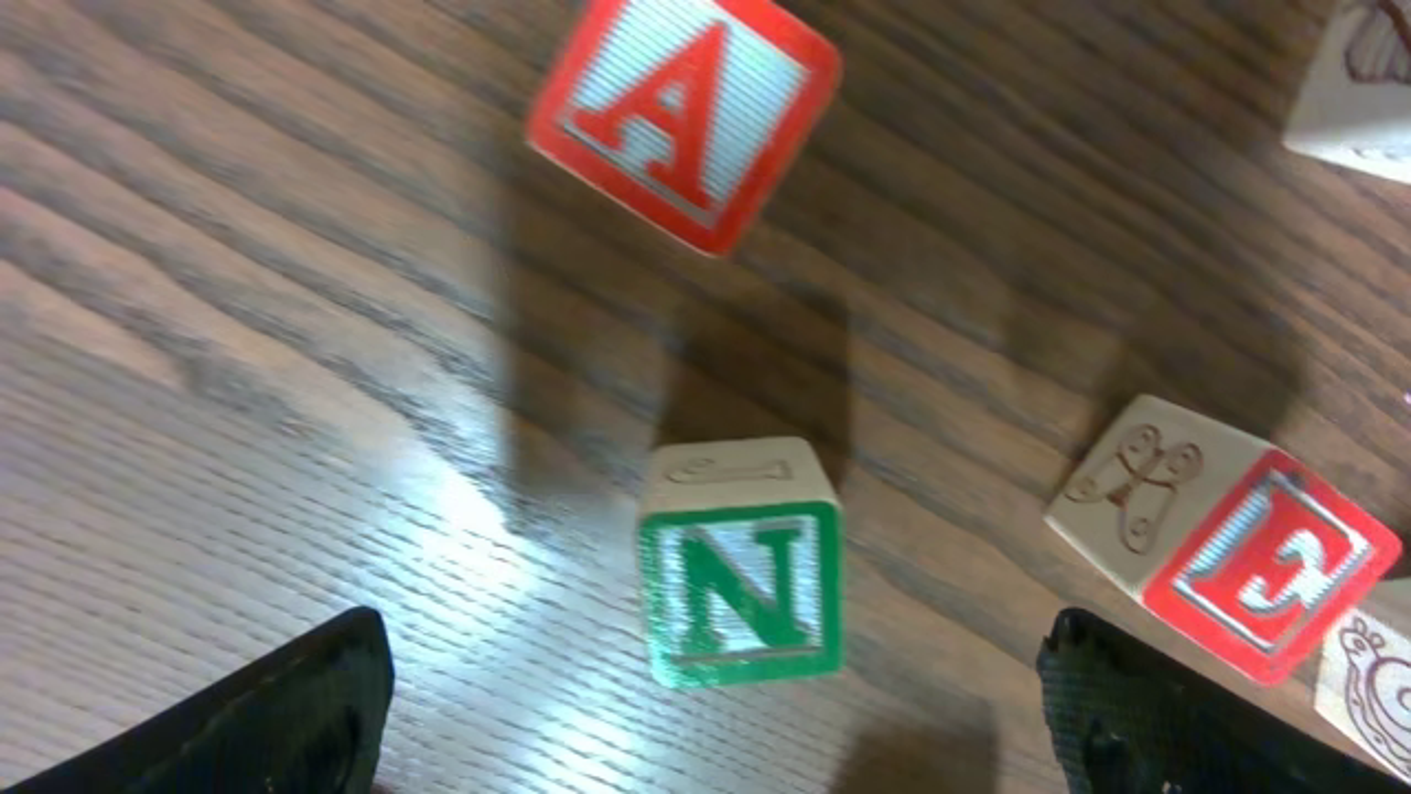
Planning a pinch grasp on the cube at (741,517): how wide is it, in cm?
2.8
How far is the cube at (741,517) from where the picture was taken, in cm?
10.2
